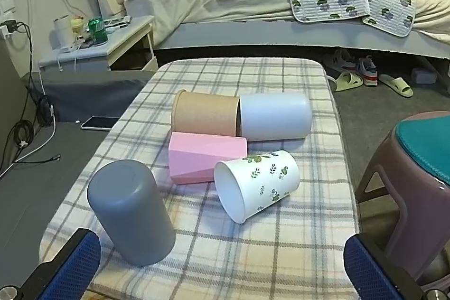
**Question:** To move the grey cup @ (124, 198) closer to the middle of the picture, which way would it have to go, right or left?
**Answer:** Right

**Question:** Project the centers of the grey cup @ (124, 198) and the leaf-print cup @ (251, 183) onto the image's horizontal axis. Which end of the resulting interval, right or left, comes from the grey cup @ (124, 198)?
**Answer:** Left

